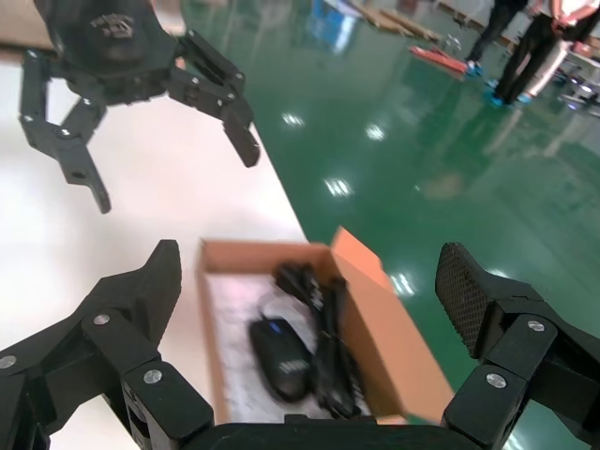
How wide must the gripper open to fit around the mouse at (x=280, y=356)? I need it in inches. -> 2.2in
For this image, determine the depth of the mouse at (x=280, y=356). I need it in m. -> 0.436m
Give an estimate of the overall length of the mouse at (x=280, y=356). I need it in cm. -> 9.7cm
